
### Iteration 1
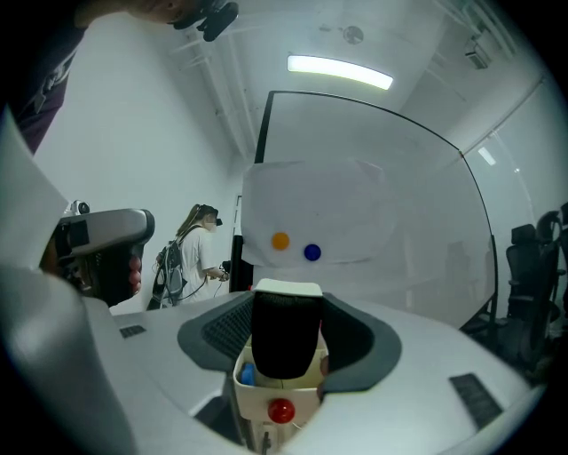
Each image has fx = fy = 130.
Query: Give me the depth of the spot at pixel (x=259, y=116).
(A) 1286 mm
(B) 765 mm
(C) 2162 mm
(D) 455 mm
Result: (C) 2162 mm
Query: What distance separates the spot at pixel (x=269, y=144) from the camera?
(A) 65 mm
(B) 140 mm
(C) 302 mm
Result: (C) 302 mm
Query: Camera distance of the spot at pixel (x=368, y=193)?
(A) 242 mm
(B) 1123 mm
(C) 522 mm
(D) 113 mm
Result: (A) 242 mm
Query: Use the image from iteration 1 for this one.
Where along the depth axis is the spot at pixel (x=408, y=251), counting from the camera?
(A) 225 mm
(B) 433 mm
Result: (A) 225 mm

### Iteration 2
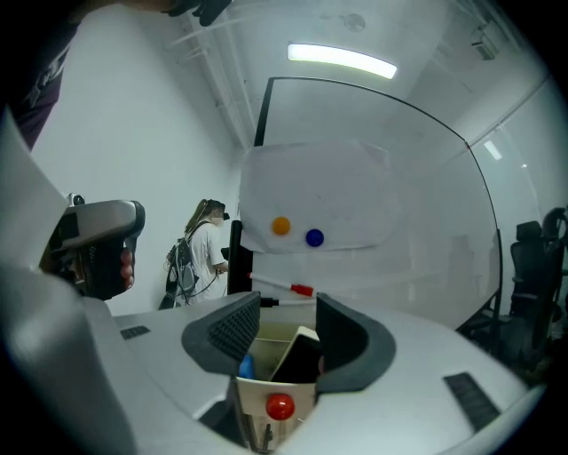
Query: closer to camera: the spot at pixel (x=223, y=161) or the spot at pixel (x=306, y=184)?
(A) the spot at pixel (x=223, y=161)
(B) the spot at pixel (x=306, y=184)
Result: (B) the spot at pixel (x=306, y=184)
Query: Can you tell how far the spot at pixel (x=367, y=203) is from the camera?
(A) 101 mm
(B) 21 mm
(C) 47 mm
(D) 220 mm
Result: (D) 220 mm
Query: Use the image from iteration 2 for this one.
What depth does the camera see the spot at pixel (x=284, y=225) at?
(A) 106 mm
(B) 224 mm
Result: (B) 224 mm
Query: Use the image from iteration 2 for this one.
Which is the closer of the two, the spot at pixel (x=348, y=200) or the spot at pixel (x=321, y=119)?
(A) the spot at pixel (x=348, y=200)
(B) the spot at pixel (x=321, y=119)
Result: (A) the spot at pixel (x=348, y=200)
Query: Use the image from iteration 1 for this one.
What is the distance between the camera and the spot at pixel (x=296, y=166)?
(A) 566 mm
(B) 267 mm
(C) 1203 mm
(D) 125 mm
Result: (B) 267 mm
